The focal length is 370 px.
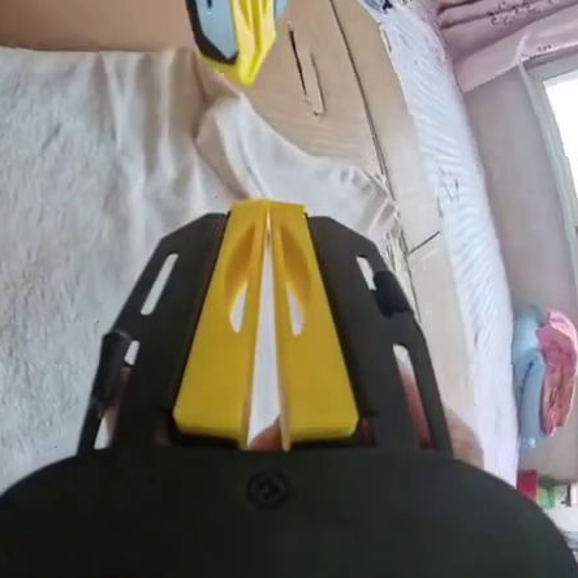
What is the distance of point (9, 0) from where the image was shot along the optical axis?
0.456ft

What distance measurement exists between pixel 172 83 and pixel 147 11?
79 millimetres

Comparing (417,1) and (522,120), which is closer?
(417,1)

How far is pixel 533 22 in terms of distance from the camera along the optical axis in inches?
62.10

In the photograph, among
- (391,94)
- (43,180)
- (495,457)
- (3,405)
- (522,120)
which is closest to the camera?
(3,405)

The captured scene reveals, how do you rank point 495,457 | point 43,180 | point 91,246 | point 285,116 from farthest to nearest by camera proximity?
1. point 495,457
2. point 285,116
3. point 91,246
4. point 43,180

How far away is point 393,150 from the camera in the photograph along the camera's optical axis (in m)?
0.661

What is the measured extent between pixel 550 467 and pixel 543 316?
146.3 cm

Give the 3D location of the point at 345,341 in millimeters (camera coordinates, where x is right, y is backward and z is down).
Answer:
(12, -79, 11)

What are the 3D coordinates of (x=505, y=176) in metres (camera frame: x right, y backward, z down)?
(1.486, -2.180, -0.691)

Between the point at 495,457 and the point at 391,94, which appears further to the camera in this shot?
the point at 495,457

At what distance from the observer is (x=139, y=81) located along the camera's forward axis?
21.5 centimetres

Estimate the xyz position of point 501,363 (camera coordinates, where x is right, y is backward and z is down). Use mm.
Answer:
(1009, -1616, 393)

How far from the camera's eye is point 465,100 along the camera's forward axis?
2.096 meters

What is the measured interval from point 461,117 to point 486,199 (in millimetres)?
526

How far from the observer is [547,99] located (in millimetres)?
2036

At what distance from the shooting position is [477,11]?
67.17 inches

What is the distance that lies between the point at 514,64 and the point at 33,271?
2.617 m

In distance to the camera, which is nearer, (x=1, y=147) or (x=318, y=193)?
(x=1, y=147)

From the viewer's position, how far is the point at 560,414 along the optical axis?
6.212 ft

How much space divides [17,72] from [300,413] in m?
0.226

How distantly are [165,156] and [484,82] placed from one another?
247.0 centimetres

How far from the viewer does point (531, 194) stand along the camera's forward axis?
213.7cm
